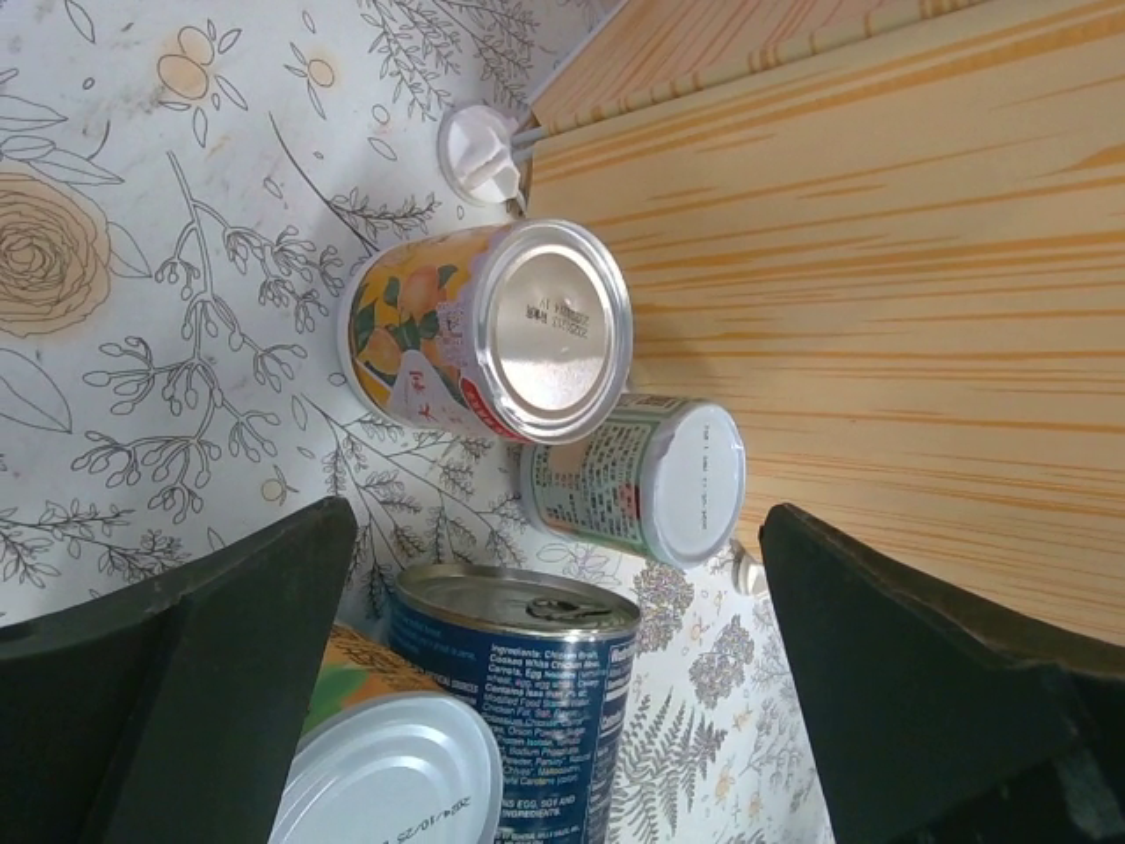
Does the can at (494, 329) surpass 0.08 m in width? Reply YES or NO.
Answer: NO
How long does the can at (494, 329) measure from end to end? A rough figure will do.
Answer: It's about 0.09 m long.
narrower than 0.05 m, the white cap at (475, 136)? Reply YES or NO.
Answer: YES
